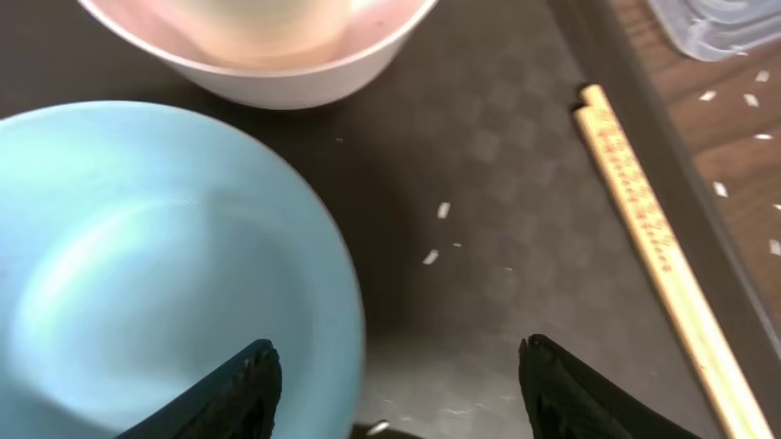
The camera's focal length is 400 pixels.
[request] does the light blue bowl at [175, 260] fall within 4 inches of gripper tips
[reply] yep
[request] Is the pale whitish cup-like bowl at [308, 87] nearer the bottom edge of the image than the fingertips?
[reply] Nope.
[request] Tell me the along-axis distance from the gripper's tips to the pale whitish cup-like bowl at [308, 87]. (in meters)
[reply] The approach depth from the fingertips to the pale whitish cup-like bowl at [308, 87] is about 0.06 meters.
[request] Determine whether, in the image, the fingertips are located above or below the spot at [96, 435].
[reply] The fingertips appear above the spot at [96, 435] in the image.
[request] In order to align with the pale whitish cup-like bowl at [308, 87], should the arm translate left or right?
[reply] Measured against the claw, the pale whitish cup-like bowl at [308, 87] lies left.
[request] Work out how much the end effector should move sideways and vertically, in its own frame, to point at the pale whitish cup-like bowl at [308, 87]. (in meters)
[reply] To line the gripper up with the pale whitish cup-like bowl at [308, 87] in its own frame, it should move 0.03 meters left and 0.06 meters up.
